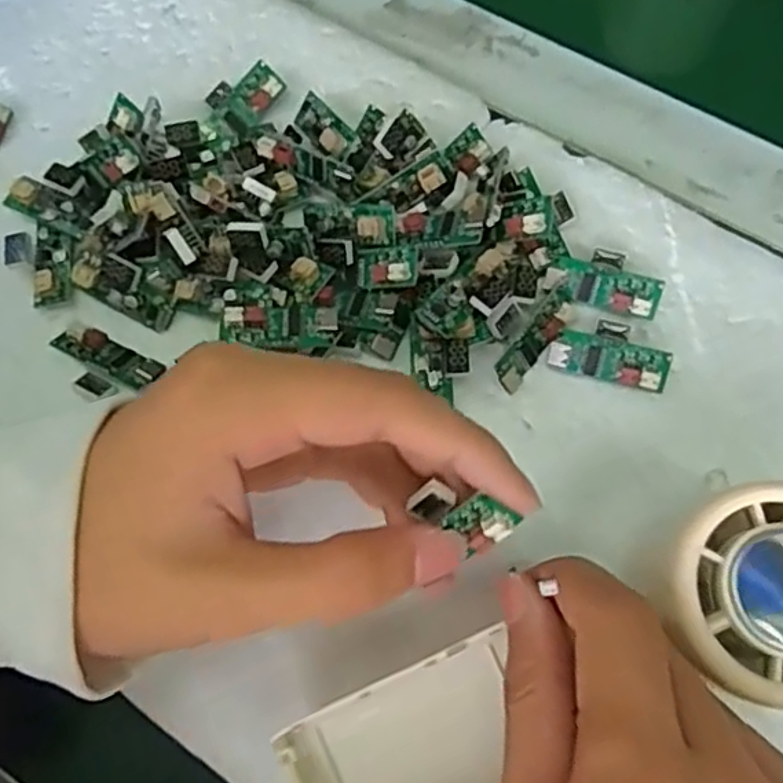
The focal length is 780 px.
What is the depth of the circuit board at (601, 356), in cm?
26.8
